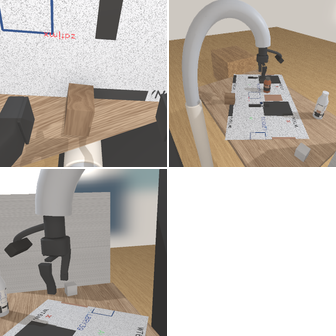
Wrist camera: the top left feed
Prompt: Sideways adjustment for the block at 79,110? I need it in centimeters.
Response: 1.9 cm left.

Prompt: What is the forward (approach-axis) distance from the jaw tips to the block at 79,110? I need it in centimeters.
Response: 13.6 cm.

